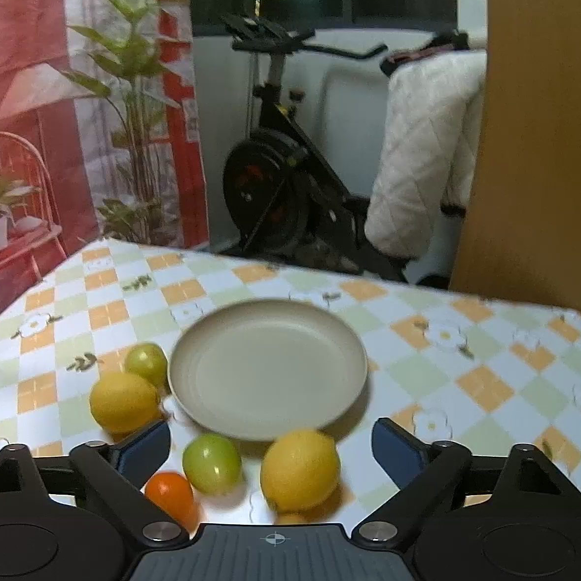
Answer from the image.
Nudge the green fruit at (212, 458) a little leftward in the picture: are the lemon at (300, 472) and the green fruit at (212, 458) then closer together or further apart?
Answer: Further apart.
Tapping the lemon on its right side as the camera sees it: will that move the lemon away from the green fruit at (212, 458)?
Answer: No.
